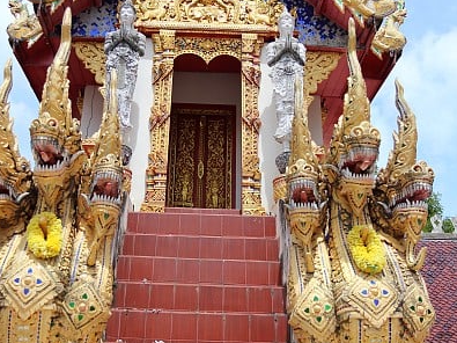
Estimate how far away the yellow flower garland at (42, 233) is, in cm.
359.2
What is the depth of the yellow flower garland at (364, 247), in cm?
363.9
